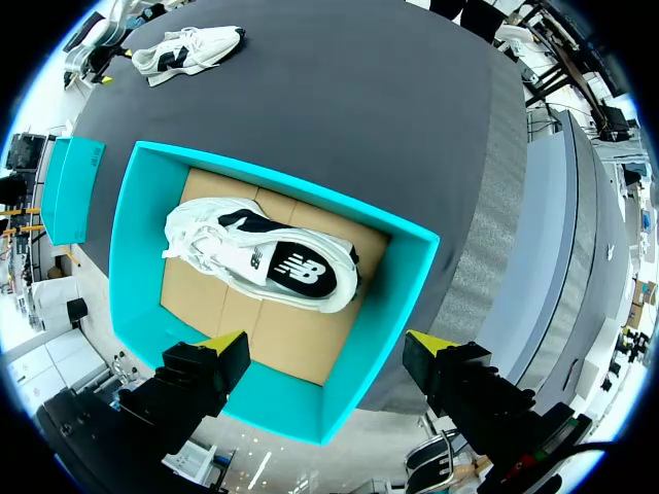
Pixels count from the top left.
Prompt: The surface at column 400, row 421 — depth? (in cm) Round it. Leave out the unit.
Response: 119

Prompt: Along the viewing direction, how far away is the surface at column 250, row 388? (in cm) Round it. Leave out the unit.
Response: 27

Prompt: the surface at column 403, row 396 or the surface at column 402, row 91 nearer to camera
Response: surface at column 402, row 91

Prompt: camera to the surface at column 376, row 339 distance pls
(in cm) Round it. Leave out the unit.
Response: 22

Prompt: If I'm looking through this camera, how far away is the surface at column 371, row 313? (in cm) Round it. Leave out the unit.
Response: 27

Prompt: From the camera, how far is the surface at column 420, row 215? (in cm) Round it. Leave out the unit.
Response: 31

